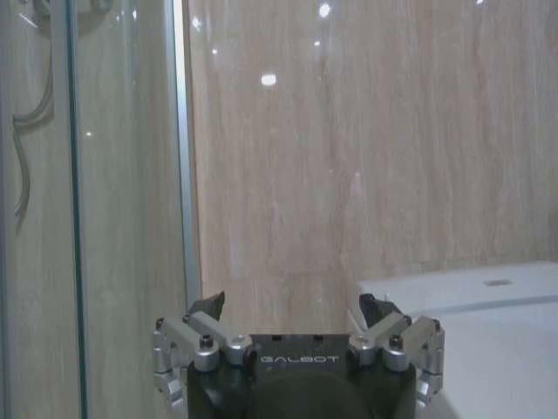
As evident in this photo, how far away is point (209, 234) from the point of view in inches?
24.00

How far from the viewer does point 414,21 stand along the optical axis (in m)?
0.656

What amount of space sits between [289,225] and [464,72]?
19.35 inches

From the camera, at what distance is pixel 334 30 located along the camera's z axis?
653mm

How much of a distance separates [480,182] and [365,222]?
10.63 inches

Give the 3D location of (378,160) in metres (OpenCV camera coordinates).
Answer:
(0.220, -0.092, 0.622)

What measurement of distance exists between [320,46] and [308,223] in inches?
12.32

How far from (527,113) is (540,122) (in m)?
0.031

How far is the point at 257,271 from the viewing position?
60.0 cm

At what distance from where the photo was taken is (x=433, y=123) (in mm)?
633

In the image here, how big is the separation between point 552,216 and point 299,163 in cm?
57.1

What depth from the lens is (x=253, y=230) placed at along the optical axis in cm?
60.9

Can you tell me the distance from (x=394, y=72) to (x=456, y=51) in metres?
0.155

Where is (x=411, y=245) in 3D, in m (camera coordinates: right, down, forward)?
(0.289, 0.050, 0.611)

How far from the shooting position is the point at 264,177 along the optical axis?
620 millimetres

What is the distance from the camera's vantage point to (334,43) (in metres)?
0.650

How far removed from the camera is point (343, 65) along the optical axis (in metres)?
0.645

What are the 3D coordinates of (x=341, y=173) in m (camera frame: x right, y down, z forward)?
(0.135, -0.070, 0.620)
